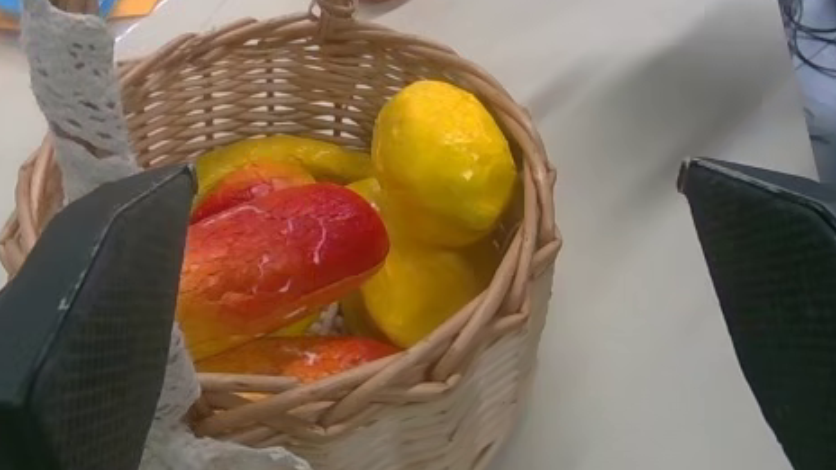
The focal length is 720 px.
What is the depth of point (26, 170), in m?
0.27
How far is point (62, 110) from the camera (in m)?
0.14
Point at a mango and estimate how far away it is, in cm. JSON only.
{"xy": [283, 253], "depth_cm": 23.2}
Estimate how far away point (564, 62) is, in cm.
45.5
